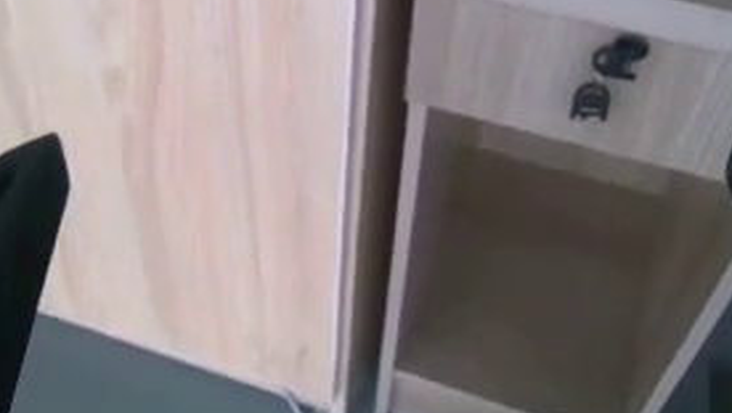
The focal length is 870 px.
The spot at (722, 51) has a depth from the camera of 54.7 cm.
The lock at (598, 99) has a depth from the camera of 59.4 cm.
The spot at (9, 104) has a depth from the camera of 83.3 cm.
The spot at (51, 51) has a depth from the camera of 75.0 cm.
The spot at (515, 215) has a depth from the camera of 117.9 cm.
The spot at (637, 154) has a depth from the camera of 64.6 cm.
